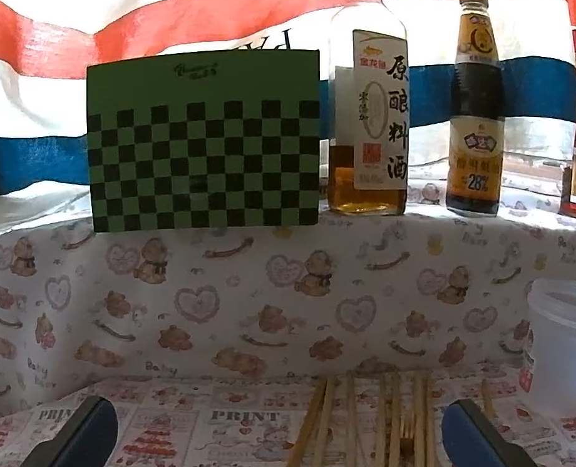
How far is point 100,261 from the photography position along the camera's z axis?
0.957 feet

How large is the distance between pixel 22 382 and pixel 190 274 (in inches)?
8.93

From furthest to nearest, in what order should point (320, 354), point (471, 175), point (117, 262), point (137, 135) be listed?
point (471, 175)
point (320, 354)
point (117, 262)
point (137, 135)

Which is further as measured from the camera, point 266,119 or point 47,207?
point 47,207

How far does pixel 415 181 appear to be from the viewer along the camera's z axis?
413 mm

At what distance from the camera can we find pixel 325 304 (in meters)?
0.315

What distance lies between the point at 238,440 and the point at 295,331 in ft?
0.345

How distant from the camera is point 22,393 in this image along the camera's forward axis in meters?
0.307

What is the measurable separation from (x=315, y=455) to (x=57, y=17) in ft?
1.523

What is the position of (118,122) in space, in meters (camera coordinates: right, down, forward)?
(-0.122, -0.085, 0.256)

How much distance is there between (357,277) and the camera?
31.8 cm

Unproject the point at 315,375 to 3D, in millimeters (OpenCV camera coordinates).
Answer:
(25, 127, 328)

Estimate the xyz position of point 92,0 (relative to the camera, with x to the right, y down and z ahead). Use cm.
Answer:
(-20.2, -26.0, 31.9)

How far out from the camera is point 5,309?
0.296m

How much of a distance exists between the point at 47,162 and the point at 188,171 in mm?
166

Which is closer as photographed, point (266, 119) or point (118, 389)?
point (266, 119)

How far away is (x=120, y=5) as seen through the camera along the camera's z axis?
0.314m

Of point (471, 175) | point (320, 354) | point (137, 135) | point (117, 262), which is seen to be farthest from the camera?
point (471, 175)

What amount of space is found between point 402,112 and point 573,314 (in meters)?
0.218

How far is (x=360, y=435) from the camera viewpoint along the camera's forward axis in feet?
0.826

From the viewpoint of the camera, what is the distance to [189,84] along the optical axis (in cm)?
25.5

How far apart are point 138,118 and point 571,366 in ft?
1.256

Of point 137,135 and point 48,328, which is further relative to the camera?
point 48,328
